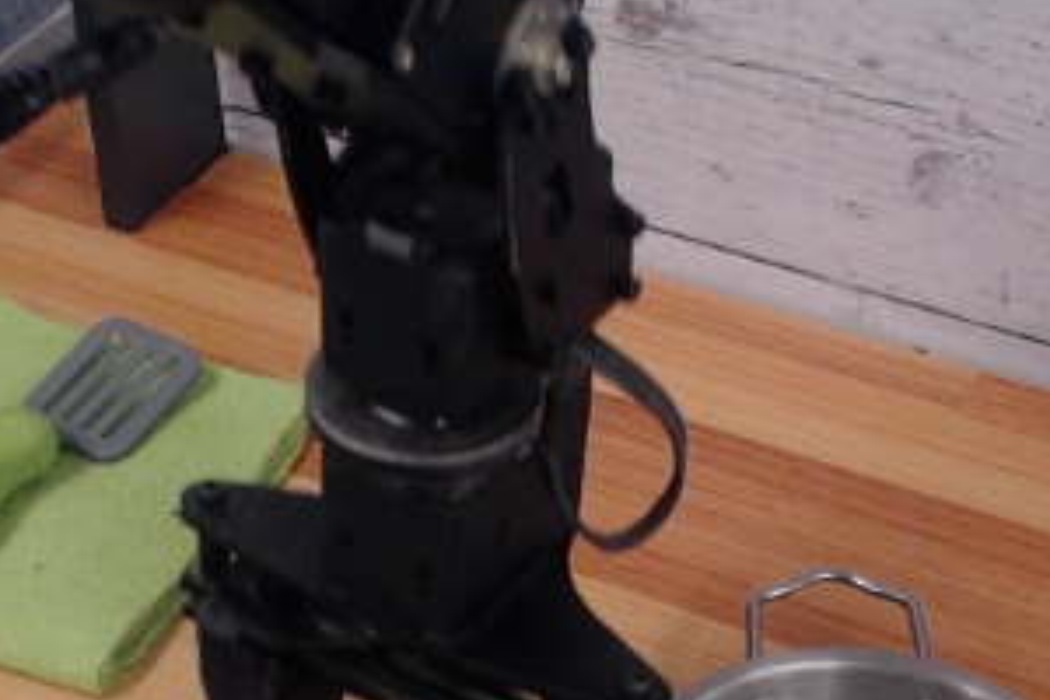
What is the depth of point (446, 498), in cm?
35.0
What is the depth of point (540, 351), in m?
0.337
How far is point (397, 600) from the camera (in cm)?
37.0
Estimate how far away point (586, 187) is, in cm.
32.9
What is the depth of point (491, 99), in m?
0.298
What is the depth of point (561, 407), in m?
0.373
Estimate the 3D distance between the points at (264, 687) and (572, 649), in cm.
6.5
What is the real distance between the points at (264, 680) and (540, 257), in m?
0.116
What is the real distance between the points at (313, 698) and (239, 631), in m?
0.032
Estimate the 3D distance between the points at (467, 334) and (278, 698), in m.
0.107
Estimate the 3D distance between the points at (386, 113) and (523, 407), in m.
0.071
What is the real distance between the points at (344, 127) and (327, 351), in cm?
3.6
